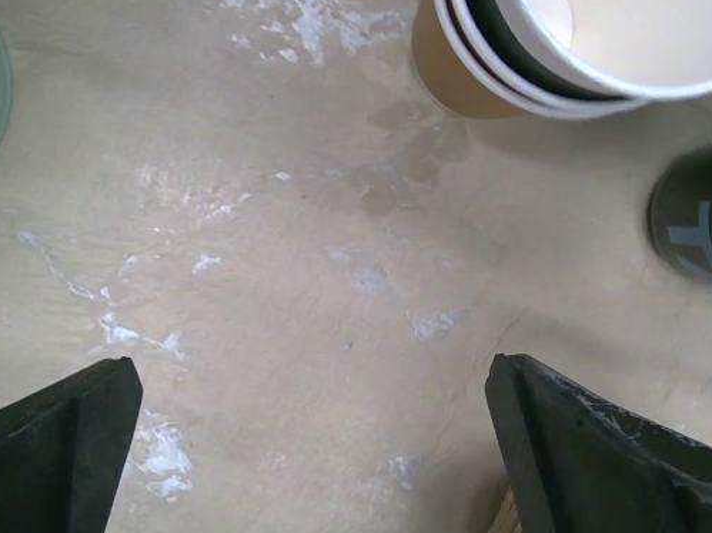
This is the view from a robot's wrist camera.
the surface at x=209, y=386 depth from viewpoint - 27.5 centimeters
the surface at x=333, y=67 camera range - 27.0 centimeters
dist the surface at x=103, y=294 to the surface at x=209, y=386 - 6.2 centimeters
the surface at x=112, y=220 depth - 26.5 centimeters
